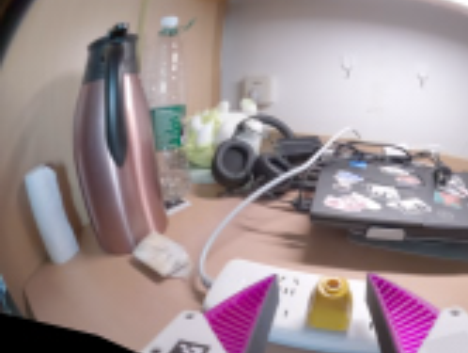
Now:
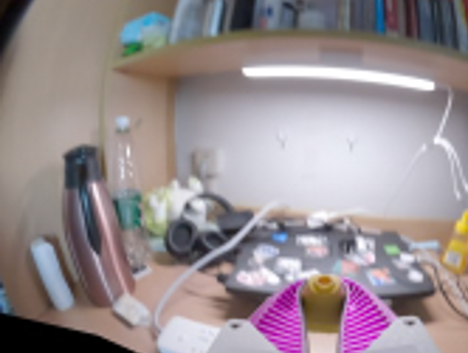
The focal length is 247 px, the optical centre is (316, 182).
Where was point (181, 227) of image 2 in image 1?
[234, 149]
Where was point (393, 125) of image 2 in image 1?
[463, 67]
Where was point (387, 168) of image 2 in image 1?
[457, 110]
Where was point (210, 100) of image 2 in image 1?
[264, 24]
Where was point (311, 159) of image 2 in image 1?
[379, 91]
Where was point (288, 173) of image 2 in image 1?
[353, 105]
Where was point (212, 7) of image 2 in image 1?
out of view
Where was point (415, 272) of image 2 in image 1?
out of view
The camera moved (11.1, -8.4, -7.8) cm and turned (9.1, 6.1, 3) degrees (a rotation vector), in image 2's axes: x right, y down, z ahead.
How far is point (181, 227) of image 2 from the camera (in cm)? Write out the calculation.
Same point in image 1: (234, 149)
Lens distortion: too large to triangulate
Estimated depth ≈ 50.4 cm
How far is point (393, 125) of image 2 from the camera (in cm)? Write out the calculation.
Same point in image 1: (463, 67)
Lens distortion: too large to triangulate
Estimated depth ≈ 74.3 cm
